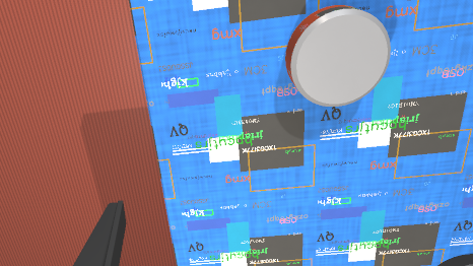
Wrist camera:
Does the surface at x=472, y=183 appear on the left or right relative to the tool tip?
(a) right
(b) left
(a)

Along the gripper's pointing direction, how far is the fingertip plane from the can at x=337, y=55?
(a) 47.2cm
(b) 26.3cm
(b)

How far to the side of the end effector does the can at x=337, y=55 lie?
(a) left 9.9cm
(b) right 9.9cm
(b)

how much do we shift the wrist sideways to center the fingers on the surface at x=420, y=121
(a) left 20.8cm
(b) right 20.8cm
(b)

